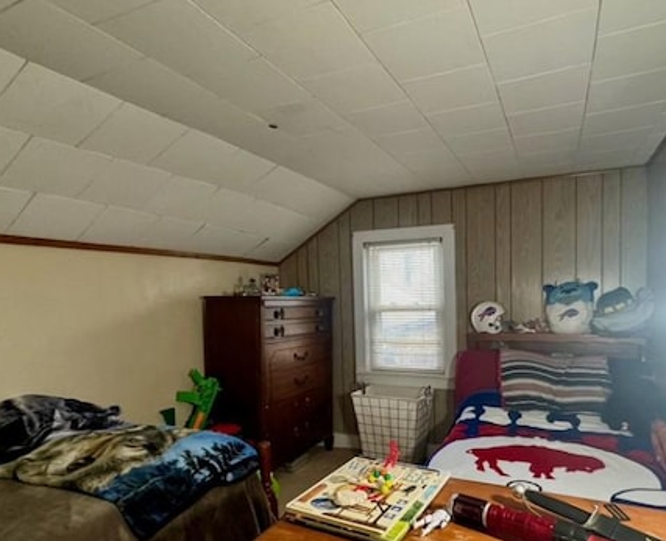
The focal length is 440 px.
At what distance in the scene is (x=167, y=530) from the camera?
1536 millimetres

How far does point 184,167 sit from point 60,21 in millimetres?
1090

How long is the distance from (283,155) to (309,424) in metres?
2.08

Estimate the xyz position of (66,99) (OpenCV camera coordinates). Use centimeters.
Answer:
(-104, -65, 180)

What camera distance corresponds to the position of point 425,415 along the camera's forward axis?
134 inches

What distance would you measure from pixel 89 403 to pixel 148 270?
93 cm

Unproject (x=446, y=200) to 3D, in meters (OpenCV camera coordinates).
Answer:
(0.91, -0.54, 3.65)

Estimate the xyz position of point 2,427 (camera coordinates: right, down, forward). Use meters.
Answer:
(-1.45, 0.70, 1.87)

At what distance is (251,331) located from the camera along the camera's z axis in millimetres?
3063

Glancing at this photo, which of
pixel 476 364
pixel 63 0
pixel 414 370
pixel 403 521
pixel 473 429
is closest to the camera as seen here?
pixel 403 521

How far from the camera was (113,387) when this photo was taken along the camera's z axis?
2615 millimetres

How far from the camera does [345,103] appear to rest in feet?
6.82

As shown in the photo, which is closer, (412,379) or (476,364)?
(476,364)

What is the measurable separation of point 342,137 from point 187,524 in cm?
200

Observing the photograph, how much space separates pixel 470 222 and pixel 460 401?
4.62ft

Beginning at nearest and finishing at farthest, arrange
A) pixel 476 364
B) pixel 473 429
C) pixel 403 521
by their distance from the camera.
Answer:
1. pixel 403 521
2. pixel 473 429
3. pixel 476 364

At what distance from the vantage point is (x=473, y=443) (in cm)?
213

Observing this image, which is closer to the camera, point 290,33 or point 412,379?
point 290,33

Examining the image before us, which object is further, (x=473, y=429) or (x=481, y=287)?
(x=481, y=287)

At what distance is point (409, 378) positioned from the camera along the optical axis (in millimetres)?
3669

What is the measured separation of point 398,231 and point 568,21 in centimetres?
231

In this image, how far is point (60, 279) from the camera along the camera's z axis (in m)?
2.42

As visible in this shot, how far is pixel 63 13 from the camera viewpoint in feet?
4.55
